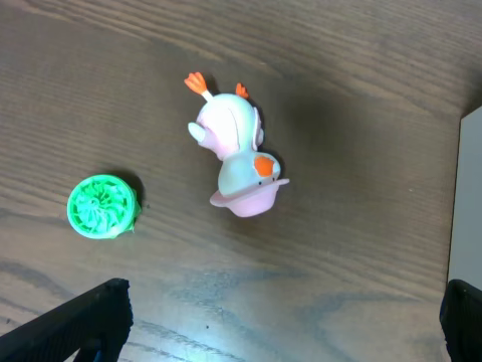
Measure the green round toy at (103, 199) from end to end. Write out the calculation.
True size ≈ 5.1 cm
Edge pixels: (103, 175), (103, 238)
Apparent size = 238 - 175 = 63 px
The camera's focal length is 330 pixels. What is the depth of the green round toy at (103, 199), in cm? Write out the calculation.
Depth = focal length · true size / apparent size = 330 · 5.1 / 63 = 26.7 cm
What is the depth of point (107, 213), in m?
0.258
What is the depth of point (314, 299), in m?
0.285
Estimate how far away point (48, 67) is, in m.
0.309
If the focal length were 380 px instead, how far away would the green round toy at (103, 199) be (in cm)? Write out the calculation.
Depth = focal length · true size / apparent size = 380 · 5.1 / 63 = 30.8 cm
